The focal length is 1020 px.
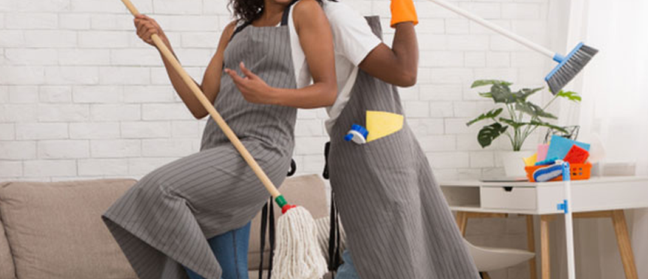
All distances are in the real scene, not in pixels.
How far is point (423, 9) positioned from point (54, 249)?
2024 mm

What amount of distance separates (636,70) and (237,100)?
6.90ft

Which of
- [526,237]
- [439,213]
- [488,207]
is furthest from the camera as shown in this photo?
[526,237]

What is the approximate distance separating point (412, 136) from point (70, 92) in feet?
5.80

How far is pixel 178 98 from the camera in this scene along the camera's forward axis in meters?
4.27

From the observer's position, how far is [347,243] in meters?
2.87

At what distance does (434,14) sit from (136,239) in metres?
2.49

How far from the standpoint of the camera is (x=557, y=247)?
4.59m

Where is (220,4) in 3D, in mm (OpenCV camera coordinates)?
(-438, -572, 4328)

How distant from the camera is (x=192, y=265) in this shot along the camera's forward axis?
2445 millimetres

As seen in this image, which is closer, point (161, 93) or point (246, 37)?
point (246, 37)

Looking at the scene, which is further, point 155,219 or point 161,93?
point 161,93

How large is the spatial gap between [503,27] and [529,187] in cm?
117

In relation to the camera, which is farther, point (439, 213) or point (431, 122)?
point (431, 122)

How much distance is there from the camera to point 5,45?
13.3ft

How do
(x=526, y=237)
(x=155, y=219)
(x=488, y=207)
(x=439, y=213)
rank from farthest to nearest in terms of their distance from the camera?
(x=526, y=237) > (x=488, y=207) > (x=439, y=213) > (x=155, y=219)

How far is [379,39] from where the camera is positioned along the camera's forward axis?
279cm

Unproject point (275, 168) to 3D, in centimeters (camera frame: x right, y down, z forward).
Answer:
(-12, 7, 257)

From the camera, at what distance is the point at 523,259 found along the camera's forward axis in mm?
4072

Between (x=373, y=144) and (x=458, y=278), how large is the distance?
45cm

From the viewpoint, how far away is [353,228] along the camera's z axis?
282 centimetres

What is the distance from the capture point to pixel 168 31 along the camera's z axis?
168 inches

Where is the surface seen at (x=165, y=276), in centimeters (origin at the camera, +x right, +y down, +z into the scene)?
(-40, 35, 256)
